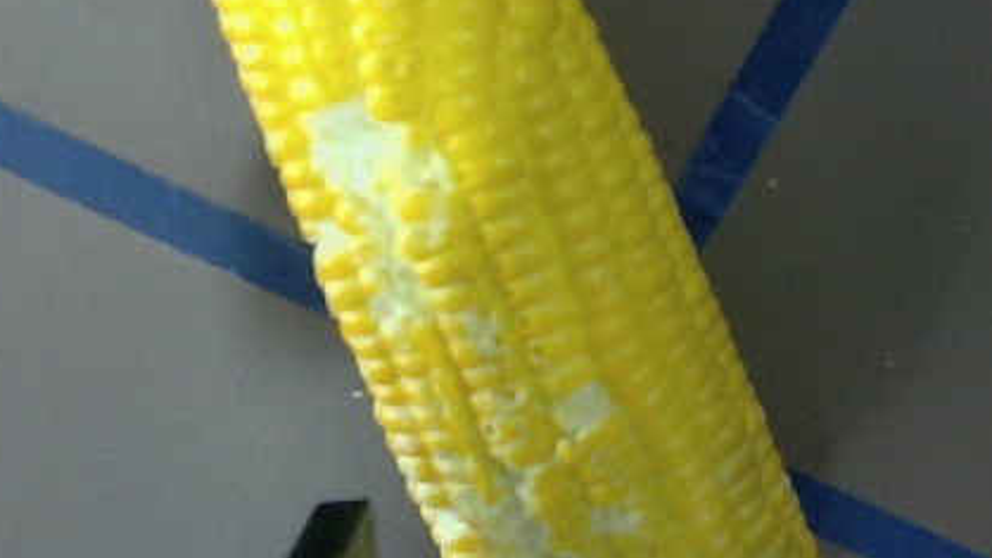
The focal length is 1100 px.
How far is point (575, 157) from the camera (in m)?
0.149
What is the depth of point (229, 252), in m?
0.187
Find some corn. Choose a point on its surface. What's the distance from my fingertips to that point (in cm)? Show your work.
Where the fingertips would meet: pixel (701, 520), depth ≈ 16.0 cm
Corn: pixel (471, 267), depth ≈ 14.6 cm
Ahead = object depth - fingertip depth = 14.6 - 16.0 = -1.4 cm
Right of the fingertips ≈ -3.2 cm
Down from the fingertips ≈ -3.9 cm
Distance = √(ahead² + right² + down²) = √((-1.4)² + (-3.2)² + (-3.9)²) = 5.2 cm
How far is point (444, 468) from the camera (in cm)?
15.4
